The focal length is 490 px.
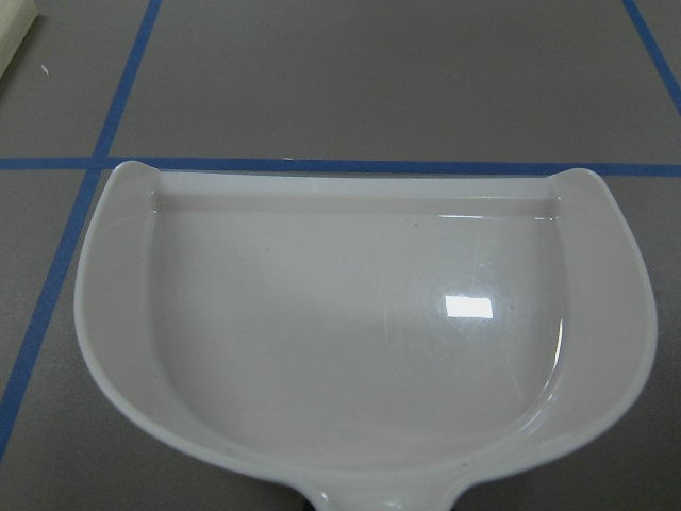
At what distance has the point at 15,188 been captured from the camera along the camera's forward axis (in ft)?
1.003

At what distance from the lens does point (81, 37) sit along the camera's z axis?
38.6cm

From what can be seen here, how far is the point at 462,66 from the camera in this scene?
36.6 centimetres

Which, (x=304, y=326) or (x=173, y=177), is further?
(x=173, y=177)

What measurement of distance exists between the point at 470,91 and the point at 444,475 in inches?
10.41

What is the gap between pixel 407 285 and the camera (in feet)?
0.836

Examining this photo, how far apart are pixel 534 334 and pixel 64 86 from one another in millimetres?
354

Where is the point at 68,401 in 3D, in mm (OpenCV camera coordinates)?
(-131, 69, 237)

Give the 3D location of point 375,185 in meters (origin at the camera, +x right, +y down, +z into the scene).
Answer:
(0.019, -0.041, 0.279)

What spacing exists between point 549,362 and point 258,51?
0.297 meters

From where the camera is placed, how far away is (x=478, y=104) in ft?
1.129

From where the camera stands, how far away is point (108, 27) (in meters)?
0.393

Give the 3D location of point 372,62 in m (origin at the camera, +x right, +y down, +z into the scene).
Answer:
(0.024, -0.146, 0.368)

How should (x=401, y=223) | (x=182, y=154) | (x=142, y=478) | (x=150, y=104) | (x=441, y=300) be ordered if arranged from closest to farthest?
1. (x=142, y=478)
2. (x=441, y=300)
3. (x=401, y=223)
4. (x=182, y=154)
5. (x=150, y=104)

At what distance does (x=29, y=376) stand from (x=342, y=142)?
8.69 inches

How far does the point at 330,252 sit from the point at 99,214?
0.118 metres

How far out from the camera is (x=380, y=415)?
0.225 metres

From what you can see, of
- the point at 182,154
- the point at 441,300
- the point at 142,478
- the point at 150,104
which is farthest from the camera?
the point at 150,104

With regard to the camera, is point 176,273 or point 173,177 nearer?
point 176,273

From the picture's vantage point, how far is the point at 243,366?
23.8cm

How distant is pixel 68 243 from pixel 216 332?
0.367 ft

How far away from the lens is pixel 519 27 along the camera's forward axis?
39.1cm

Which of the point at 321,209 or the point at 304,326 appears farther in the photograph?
the point at 321,209
